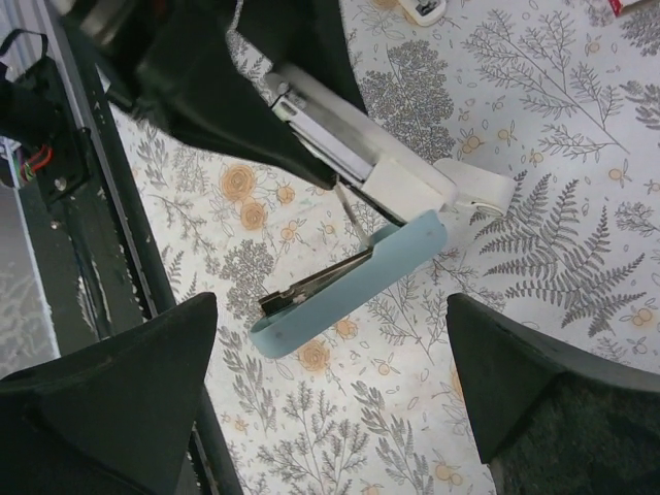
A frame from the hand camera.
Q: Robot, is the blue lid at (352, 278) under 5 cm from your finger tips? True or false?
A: true
